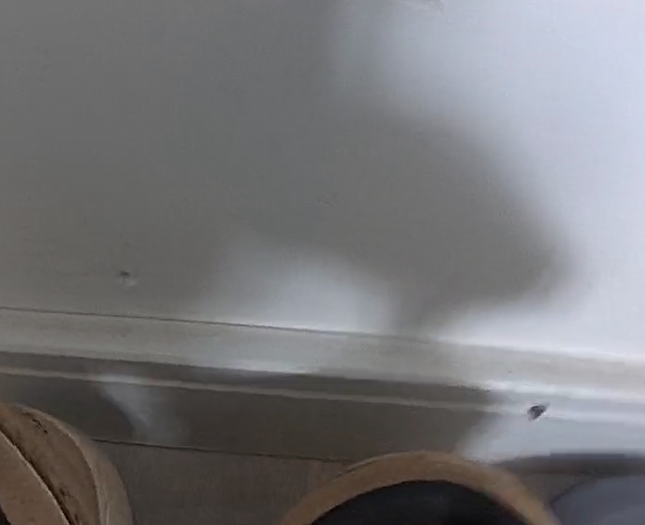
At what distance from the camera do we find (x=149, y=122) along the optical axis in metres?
0.150

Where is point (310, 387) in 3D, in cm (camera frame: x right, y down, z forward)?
(-0.3, 3.7, 20.3)

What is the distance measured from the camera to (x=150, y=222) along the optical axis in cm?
17.2

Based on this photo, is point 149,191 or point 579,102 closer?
point 579,102

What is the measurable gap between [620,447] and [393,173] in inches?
5.58

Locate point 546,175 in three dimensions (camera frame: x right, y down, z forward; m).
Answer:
(0.053, -0.021, 0.157)

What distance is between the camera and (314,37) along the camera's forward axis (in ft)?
0.437

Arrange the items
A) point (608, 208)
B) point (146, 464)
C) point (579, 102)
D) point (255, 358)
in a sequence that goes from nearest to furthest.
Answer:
1. point (579, 102)
2. point (608, 208)
3. point (255, 358)
4. point (146, 464)

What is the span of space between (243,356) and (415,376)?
0.167 feet

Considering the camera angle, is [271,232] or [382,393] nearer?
[271,232]

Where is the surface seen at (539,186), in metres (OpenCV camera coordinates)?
(0.052, -0.019, 0.160)

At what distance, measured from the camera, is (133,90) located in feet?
0.468

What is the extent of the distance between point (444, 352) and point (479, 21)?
0.105 meters

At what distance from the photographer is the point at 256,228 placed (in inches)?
6.90

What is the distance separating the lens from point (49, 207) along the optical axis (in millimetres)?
168

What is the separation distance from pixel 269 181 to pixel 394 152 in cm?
3.0

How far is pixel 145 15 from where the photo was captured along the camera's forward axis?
0.423 feet

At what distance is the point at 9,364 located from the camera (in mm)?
193

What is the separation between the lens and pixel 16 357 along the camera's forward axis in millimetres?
190

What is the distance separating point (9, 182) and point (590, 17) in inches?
5.42

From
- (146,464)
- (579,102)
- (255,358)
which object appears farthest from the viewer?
(146,464)

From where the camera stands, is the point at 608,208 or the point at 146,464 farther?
the point at 146,464

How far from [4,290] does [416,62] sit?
0.431 ft
